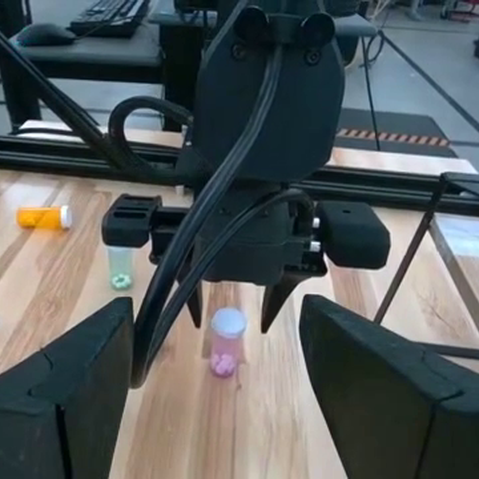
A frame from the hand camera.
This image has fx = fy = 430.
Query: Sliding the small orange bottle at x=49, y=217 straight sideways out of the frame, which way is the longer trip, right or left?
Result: Right
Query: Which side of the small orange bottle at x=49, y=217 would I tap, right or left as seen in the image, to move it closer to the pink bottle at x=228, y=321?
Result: Left
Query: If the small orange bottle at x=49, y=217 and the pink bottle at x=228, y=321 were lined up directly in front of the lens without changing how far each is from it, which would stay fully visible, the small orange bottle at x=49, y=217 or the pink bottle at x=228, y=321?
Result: The pink bottle
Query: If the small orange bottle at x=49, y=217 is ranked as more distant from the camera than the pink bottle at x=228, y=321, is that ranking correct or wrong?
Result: Correct
